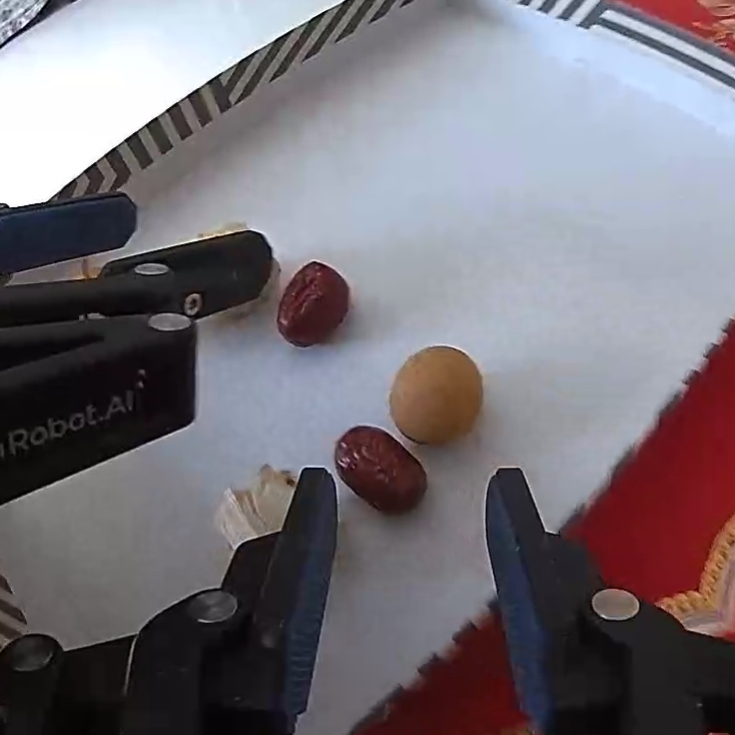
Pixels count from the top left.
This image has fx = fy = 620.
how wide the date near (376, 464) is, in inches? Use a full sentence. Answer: The date near (376, 464) measures 0.7 inches across.
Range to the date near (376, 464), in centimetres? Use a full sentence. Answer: In camera coordinates, the date near (376, 464) has a depth of 16.4 centimetres.
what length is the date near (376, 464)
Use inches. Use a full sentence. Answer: Lengthwise, the date near (376, 464) comes in at around 1.1 inches.
